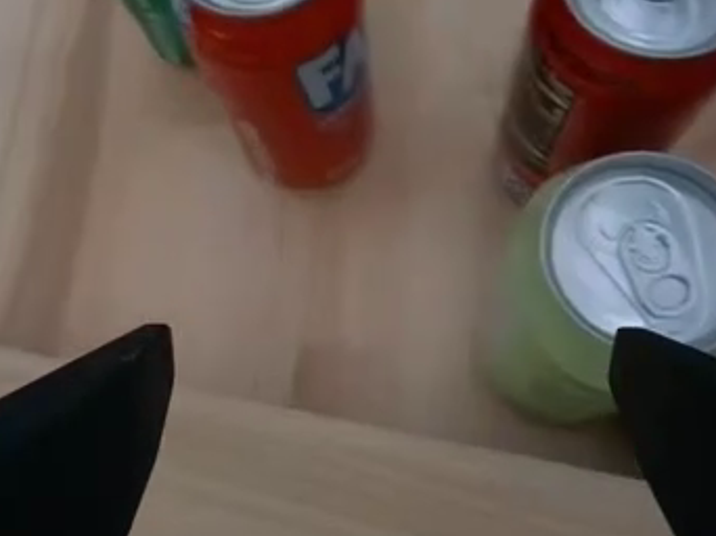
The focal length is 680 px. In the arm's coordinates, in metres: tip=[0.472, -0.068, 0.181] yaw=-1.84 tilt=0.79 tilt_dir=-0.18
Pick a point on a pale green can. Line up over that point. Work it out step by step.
Pale green can: pixel (616, 285)
Going straight down, the gripper lands at: (408, 463)
Offset right in the image ≈ 0.054 m
Offset up in the image ≈ 0.031 m
Image right, in the arm's axes = (cos(yaw), sin(yaw)) = (cos(-1.84), sin(-1.84)) = (-0.266, -0.964)
Image up, in the arm's axes = (-sin(yaw), cos(yaw)) = (0.964, -0.266)
Move = offset right × image right + offset up × image up = 0.054 × (-0.266, -0.964) + 0.031 × (0.964, -0.266) = (0.016, -0.060) m
New position = tip + move = (0.472, -0.068) + (0.016, -0.060) = (0.488, -0.128) m
Distance to move = √(0.016² + (-0.060)²) = 0.062 m
Lined up before the move (within 0.02 m)? 0.062 ≥ 0.02, so no
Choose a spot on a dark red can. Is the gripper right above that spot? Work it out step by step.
Dark red can: pixel (620, 42)
Going straight down, the gripper lands at: (408, 463)
Offset right in the image ≈ 0.065 m
Offset up in the image ≈ 0.101 m
Image right, in the arm's axes = (cos(yaw), sin(yaw)) = (cos(-1.84), sin(-1.84)) = (-0.266, -0.964)
Image up, in the arm's axes = (-sin(yaw), cos(yaw)) = (0.964, -0.266)
Move = offset right × image right + offset up × image up = 0.065 × (-0.266, -0.964) + 0.101 × (0.964, -0.266) = (0.080, -0.090) m
New position = tip + move = (0.472, -0.068) + (0.080, -0.090) = (0.552, -0.158) m
Distance to move = √(0.080² + (-0.090)²) = 0.120 m
Lined up (within 0.02 m)? 0.120 ≥ 0.02, so no
